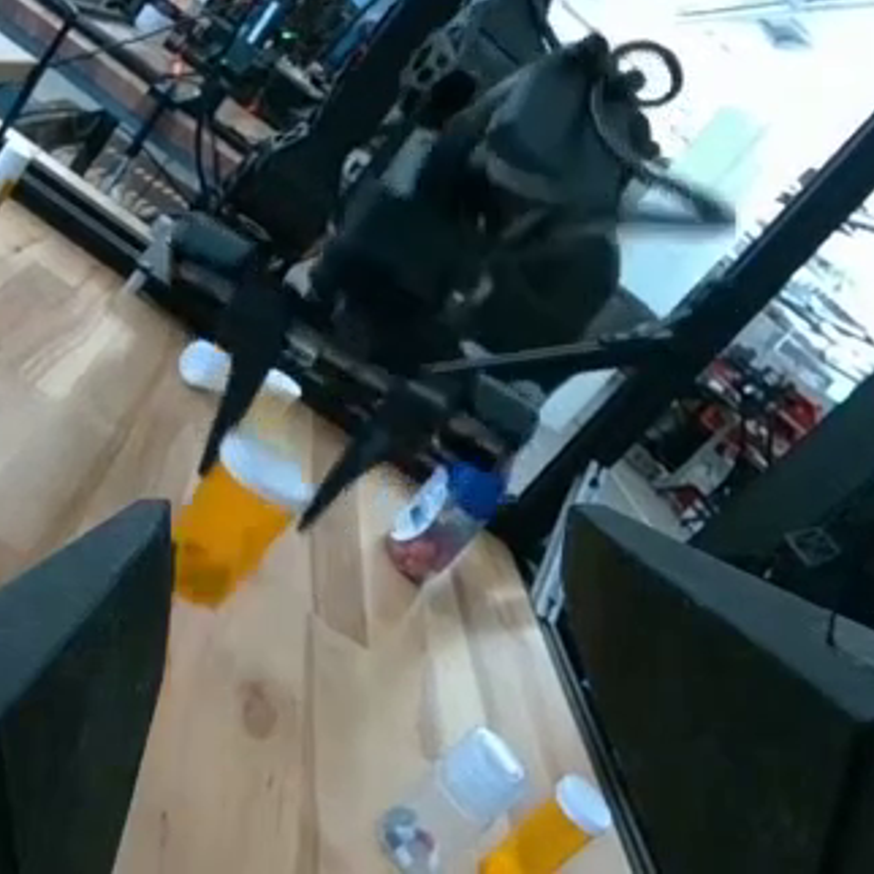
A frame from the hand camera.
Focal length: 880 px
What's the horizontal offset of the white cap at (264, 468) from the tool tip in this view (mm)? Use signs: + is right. -29
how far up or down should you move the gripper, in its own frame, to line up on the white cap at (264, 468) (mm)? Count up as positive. -103
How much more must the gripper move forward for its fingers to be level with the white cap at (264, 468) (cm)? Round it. 24
